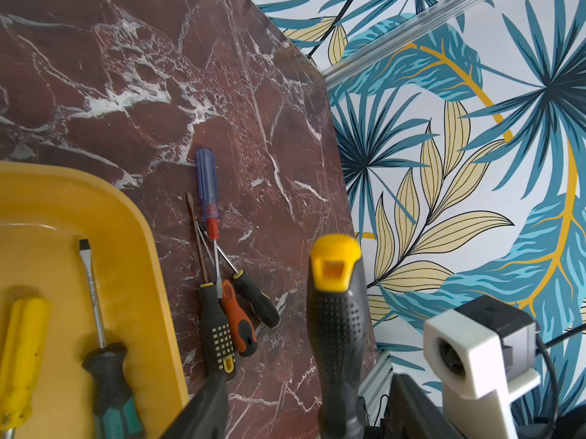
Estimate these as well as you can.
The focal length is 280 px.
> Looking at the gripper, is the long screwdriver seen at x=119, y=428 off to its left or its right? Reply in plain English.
The long screwdriver seen at x=119, y=428 is positioned to the gripper's left.
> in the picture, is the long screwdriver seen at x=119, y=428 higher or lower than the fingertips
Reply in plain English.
The long screwdriver seen at x=119, y=428 is lower in the picture.
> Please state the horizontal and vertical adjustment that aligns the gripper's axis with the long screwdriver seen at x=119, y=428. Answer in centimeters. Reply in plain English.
Aligning the claw with the long screwdriver seen at x=119, y=428 in gripper coordinates takes 12.9cm to the left and 11.5cm down.
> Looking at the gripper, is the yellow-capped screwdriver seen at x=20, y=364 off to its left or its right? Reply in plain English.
The yellow-capped screwdriver seen at x=20, y=364 is positioned to the gripper's left.
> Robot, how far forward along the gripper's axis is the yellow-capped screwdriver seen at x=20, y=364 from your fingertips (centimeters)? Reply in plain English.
The forward offset of the yellow-capped screwdriver seen at x=20, y=364 from the gripper's fingertips along the gripper's axis is 5.1cm.
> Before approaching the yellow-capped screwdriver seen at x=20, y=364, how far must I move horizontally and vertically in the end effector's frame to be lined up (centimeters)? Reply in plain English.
Aligning the claw with the yellow-capped screwdriver seen at x=20, y=364 in gripper coordinates takes 16.9cm to the left and 5.5cm down.
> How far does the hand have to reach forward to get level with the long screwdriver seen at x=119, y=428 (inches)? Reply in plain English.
The approach depth from the fingertips to the long screwdriver seen at x=119, y=428 is about 2.1in.
